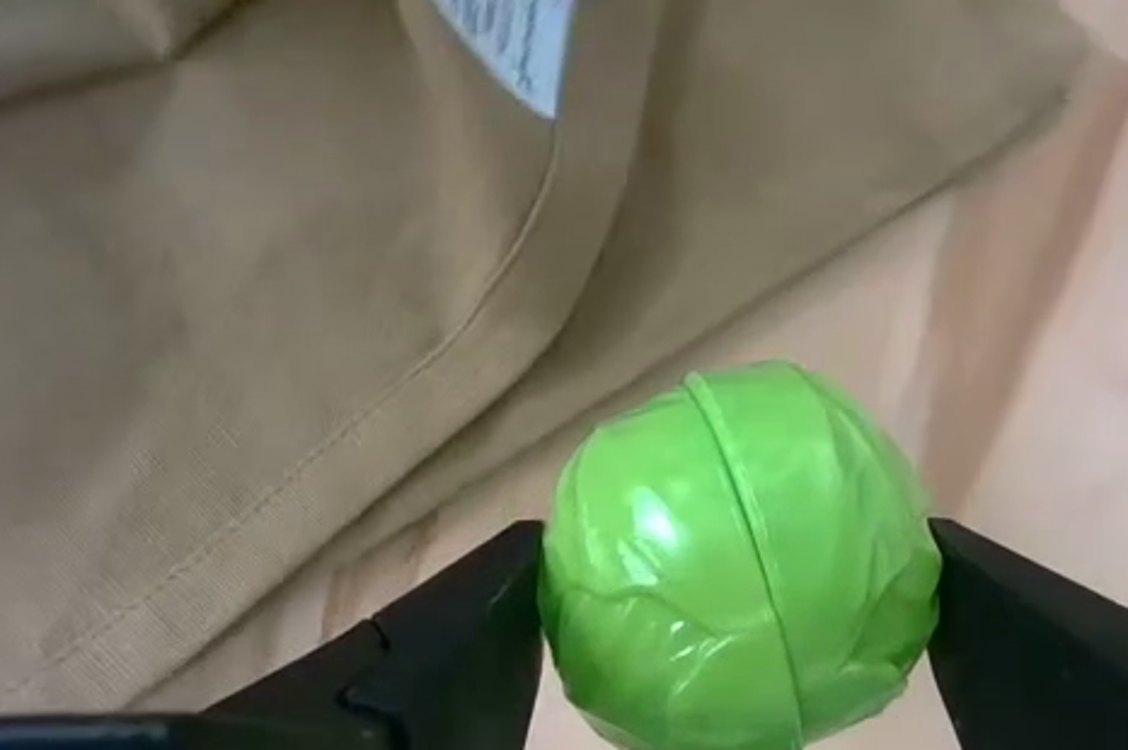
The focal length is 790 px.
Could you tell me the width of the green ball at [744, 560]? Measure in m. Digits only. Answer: 0.050
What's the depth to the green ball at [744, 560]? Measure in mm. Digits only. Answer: 86
